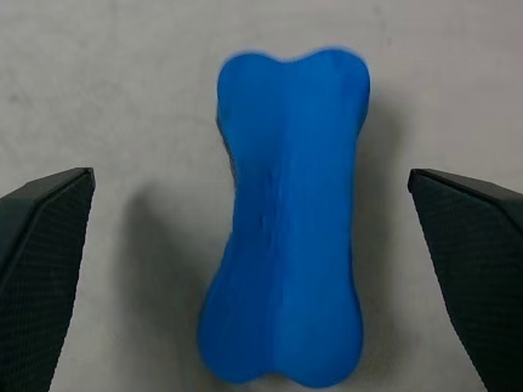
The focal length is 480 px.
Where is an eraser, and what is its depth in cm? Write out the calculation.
Pixel: (291, 221)
Edges: (279, 374), (288, 60)
Apparent size = sqrt((288 - 279)^2 + (374 - 60)^2) = 314 px
Actual size ≈ 6.4 cm
Distance from the camera = focal length * actual size / apparent size = 480 * 6.4 / 314 = 9.8 cm
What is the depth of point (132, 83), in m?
0.132
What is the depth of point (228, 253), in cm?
9.8
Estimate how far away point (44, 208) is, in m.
0.075
